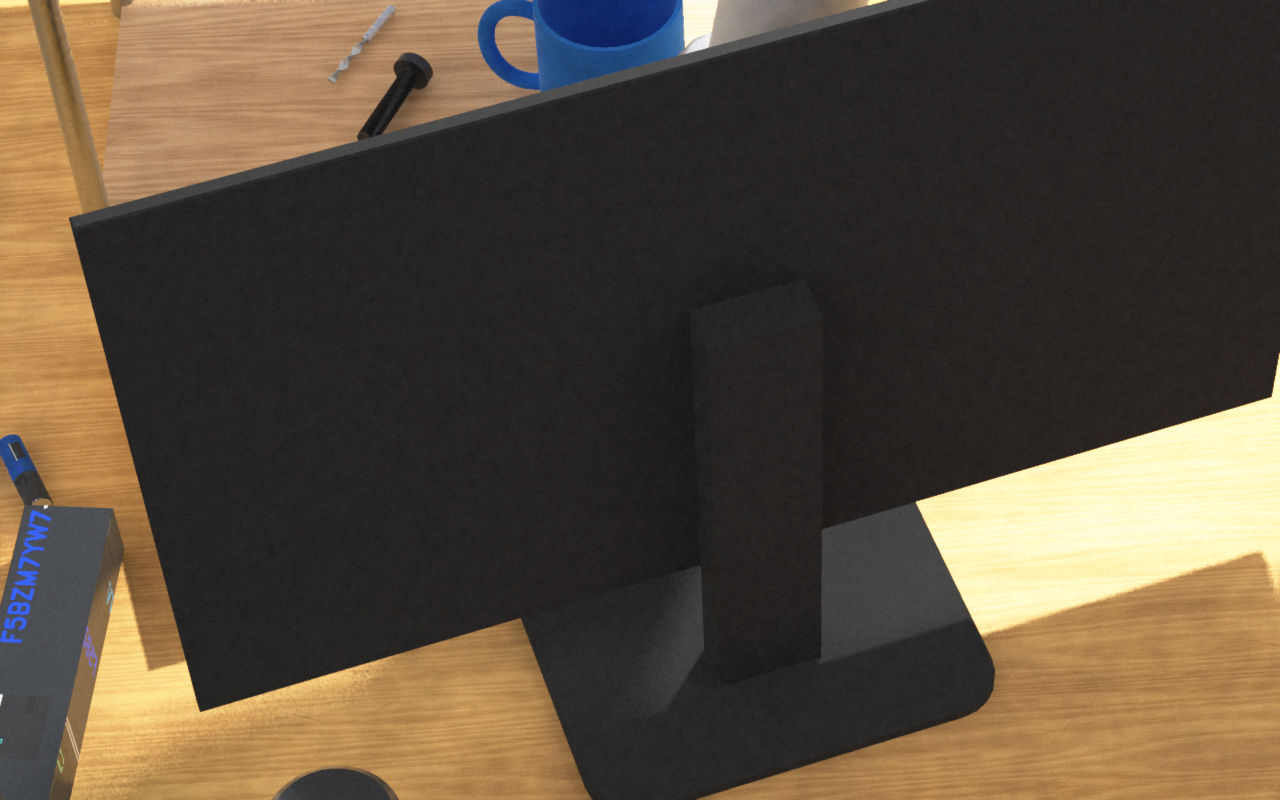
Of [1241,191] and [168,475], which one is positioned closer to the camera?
[168,475]

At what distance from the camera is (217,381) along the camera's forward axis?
55.07 inches

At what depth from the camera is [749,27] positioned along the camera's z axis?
5.333 ft

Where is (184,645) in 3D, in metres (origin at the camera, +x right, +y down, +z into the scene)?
(-0.215, 0.116, 1.532)

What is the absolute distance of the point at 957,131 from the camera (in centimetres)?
143.3

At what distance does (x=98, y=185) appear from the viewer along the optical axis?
1.852 m

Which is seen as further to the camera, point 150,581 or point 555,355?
point 150,581

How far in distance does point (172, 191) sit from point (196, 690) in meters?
0.336

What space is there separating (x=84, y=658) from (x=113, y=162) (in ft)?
1.200

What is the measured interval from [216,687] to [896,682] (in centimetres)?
34.8

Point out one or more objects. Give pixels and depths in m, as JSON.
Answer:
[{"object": "bolt", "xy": [405, 81], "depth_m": 1.916}]

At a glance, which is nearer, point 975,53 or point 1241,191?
point 975,53

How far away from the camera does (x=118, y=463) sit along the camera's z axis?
5.834 feet

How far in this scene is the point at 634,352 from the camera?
58.10 inches

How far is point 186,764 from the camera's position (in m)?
1.654

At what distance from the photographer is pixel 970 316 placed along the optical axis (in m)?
1.537

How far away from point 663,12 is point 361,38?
0.659 feet

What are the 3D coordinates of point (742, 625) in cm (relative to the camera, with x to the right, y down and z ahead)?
(5.1, 11.3, 162.3)
